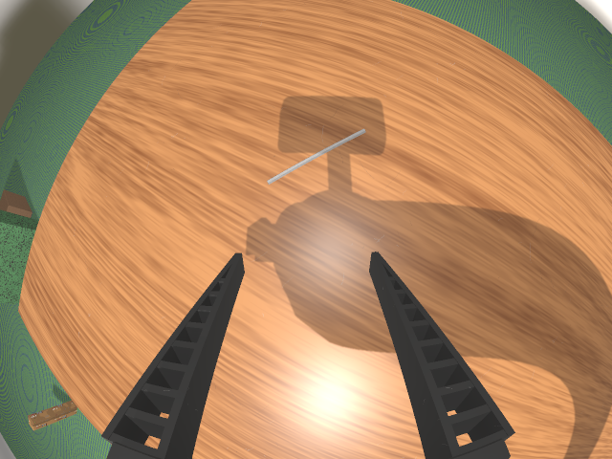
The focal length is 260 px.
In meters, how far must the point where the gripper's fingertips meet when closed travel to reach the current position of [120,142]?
0.22

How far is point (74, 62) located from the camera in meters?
1.32

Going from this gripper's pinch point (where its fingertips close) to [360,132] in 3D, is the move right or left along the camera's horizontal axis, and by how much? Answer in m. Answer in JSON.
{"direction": "right", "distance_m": 0.038}

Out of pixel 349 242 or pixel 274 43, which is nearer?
pixel 349 242

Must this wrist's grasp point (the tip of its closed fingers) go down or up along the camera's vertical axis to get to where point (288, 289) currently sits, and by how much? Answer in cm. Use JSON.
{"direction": "down", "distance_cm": 2.2}

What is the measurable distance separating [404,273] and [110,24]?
2945 mm

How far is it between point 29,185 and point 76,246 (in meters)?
2.07

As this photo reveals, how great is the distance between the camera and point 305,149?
0.577 feet

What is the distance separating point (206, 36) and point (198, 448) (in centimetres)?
39.6

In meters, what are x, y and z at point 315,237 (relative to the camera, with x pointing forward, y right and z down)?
(0.165, 0.006, 0.005)

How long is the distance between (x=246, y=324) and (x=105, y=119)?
268 mm

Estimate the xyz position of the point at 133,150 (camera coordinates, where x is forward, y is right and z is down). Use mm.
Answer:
(195, -160, -73)

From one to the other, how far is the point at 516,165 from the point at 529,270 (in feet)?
0.28

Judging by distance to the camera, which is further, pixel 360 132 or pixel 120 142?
pixel 120 142

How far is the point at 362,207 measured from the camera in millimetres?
165

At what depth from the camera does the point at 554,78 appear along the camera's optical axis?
2.751 feet

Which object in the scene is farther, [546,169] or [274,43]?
[274,43]

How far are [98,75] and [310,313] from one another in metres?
2.13

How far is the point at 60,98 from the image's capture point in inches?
48.46

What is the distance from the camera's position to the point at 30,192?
109.0 centimetres

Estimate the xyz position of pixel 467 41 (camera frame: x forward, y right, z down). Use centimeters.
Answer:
(18.3, 16.8, -19.6)

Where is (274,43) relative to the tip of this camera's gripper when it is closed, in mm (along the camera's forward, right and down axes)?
(78, -30, -191)

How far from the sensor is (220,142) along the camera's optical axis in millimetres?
184

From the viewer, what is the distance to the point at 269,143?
18.0 centimetres

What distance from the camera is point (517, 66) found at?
0.567 ft
